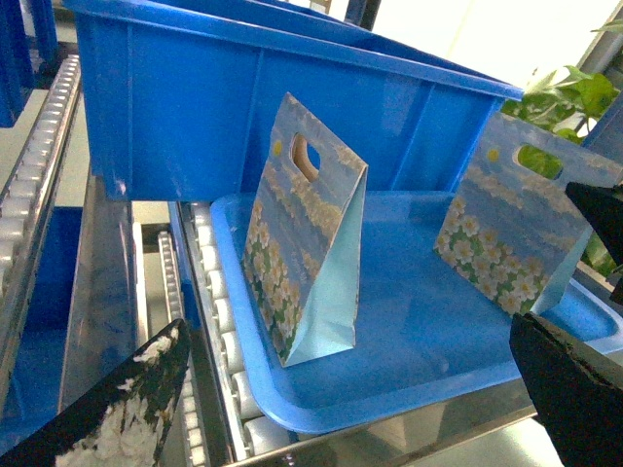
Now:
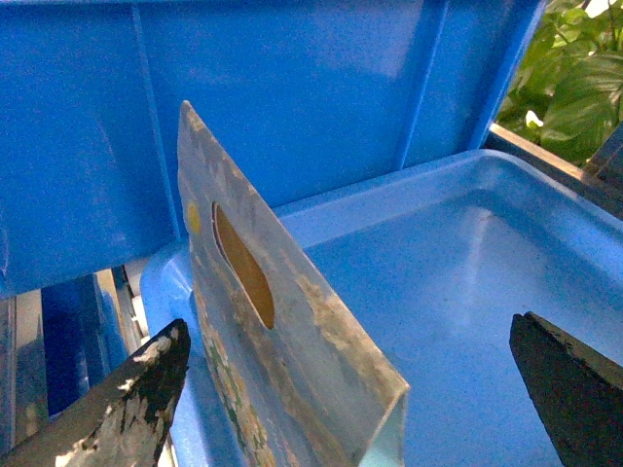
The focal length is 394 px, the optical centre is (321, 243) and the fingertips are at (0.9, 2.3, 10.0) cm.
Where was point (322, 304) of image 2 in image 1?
[343, 151]
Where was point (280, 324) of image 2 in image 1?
[321, 172]
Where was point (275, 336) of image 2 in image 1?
[316, 181]
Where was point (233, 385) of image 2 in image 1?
[266, 259]
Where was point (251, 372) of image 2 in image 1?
[288, 230]
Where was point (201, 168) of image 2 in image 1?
[292, 120]
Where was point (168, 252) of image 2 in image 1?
[229, 198]
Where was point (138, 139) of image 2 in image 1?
[237, 126]
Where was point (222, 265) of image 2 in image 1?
[291, 165]
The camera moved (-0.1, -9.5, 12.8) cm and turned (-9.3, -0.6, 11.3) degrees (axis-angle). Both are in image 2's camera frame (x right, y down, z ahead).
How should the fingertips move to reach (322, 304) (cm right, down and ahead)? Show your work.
Same point in image 1: (343, 151)
Lens distortion: small
Without the rotation = (343, 151) rotated by (9.3, 0.6, -11.3) degrees = (322, 77)
Parallax in y = 77 - 304 = -227 px
Pixels from centre = 77 - 243 = -166 px
Depth = (focal length * move down - pixels from centre * move ahead) / parallax = (394 * (-9.5) - (-166) * 12.8) / (-227) = (-3743 - (-2124.8)) / (-227) = -1618.2 / (-227) = 7.1 cm
Right of the camera = (x - centre x) * depth / focal length = (322 - 321) * 7.1 / 394 = 0.0 cm
Down from the camera = (y - centre y) * depth / focal length = (304 - 243) * 7.1 / 394 = 1.1 cm
Offset = (right, down, depth) - fingertips = (0.0, 1.1, 7.1) - (0.9, 2.3, 10.0) = (-0.9, -1.2, -2.9) cm
Between the fingers? no
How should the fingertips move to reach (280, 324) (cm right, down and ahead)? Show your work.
Same point in image 1: (321, 172)
Lens distortion: small
Without the rotation = (321, 172) rotated by (9.3, 0.6, -11.3) degrees = (304, 105)
Parallax in y = 105 - 324 = -219 px
Pixels from centre = 105 - 243 = -138 px
Depth = (focal length * move down - pixels from centre * move ahead) / parallax = (394 * (-9.5) - (-138) * 12.8) / (-219) = (-3743 - (-1766.4)) / (-219) = -1976.6 / (-219) = 9.0 cm
Right of the camera = (x - centre x) * depth / focal length = (280 - 321) * 9.0 / 394 = -0.9 cm
Down from the camera = (y - centre y) * depth / focal length = (324 - 243) * 9.0 / 394 = 1.9 cm
Offset = (right, down, depth) - fingertips = (-0.9, 1.9, 9.0) - (0.9, 2.3, 10.0) = (-1.8, -0.4, -1.0) cm
Between the fingers? yes
